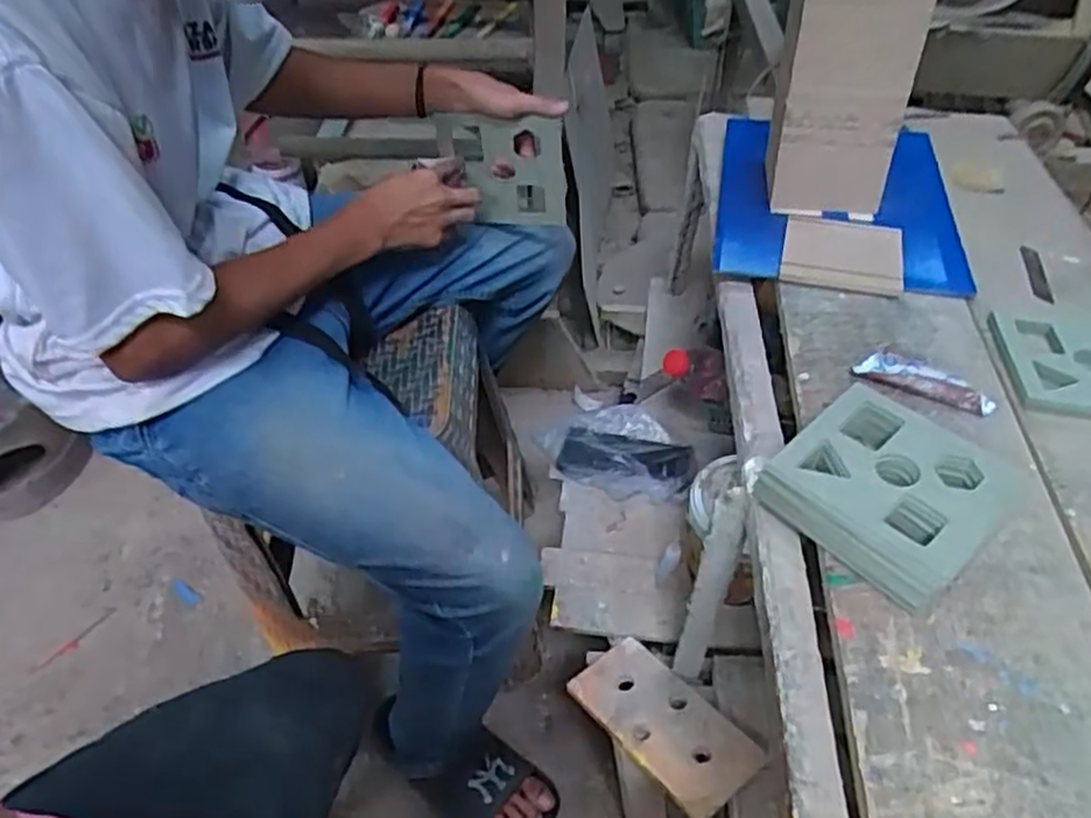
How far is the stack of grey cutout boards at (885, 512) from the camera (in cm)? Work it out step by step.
Edge pixels: (799, 431), (972, 558)
Actual span ~ 15.4 cm
Span in the image = sqrt((972 - 799)**2 + (558 - 431)**2) = 215 px
Focal length ~ 790 px
Depth = focal length * actual span / span in the image = 790 * 15.4 / 215 = 56.6 cm
